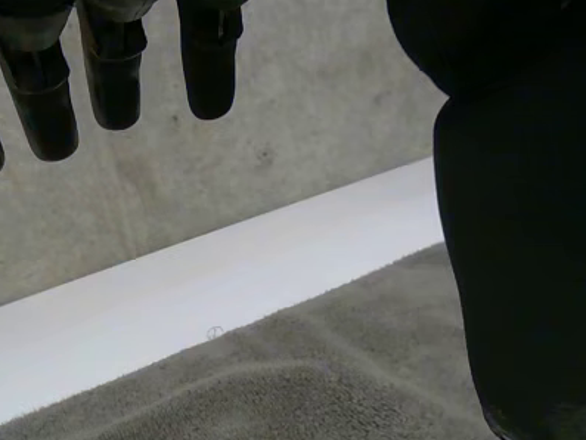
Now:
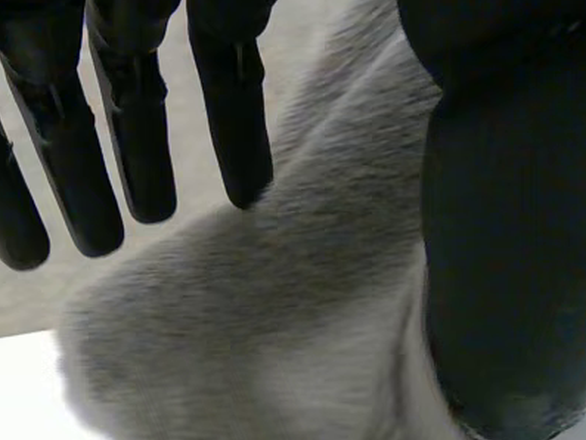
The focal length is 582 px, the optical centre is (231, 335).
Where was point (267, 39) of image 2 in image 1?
hidden
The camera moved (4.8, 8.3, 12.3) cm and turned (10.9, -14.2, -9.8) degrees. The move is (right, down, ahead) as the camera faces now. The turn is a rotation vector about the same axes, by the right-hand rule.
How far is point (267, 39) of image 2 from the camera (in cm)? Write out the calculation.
In image 1: hidden, so can't triangulate
Depth by eye ≈ 60.0 cm
